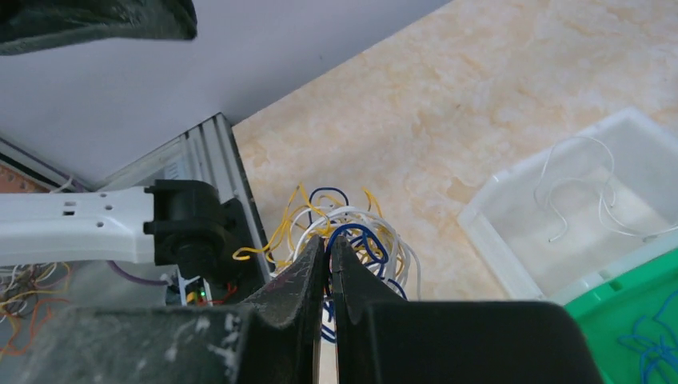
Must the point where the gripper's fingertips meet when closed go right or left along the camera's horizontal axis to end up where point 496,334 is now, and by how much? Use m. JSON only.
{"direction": "right", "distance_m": 0.019}

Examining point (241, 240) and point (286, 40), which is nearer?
point (241, 240)

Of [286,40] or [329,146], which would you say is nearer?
[329,146]

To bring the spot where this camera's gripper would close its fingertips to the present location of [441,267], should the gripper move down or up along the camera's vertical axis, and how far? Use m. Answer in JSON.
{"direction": "down", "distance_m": 0.059}

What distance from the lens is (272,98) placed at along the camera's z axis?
0.65m

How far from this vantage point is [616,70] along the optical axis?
0.42m

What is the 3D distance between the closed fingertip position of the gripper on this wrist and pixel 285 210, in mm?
334

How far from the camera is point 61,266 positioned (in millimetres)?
550

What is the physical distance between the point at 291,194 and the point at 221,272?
14.6 cm

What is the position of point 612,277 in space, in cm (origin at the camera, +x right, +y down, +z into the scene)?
(20.1, 6.1, 25.2)

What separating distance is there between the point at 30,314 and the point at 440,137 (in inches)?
25.83

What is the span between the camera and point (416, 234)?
1.317 ft

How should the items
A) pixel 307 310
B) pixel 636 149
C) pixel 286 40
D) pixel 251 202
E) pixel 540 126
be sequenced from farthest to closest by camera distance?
pixel 286 40 > pixel 251 202 > pixel 540 126 > pixel 636 149 > pixel 307 310

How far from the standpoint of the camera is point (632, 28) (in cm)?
44.7

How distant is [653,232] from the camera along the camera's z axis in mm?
323

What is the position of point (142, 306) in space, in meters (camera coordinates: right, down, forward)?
(-0.269, 0.153, 0.470)

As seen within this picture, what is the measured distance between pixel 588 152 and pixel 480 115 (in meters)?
0.15

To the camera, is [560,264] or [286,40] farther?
[286,40]

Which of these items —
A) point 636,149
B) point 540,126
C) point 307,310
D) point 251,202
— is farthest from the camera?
point 251,202

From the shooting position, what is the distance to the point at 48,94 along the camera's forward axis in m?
0.50

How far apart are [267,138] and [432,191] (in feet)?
0.94

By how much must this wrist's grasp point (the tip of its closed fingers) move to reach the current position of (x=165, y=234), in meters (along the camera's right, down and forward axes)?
(-0.158, 0.017, 0.173)

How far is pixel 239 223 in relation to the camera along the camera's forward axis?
1.597 feet

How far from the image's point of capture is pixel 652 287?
0.991ft

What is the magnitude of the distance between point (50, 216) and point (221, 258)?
0.517 feet

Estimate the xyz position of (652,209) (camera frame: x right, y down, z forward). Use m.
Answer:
(0.305, 0.014, 0.333)

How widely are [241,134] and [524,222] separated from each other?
17.70 inches
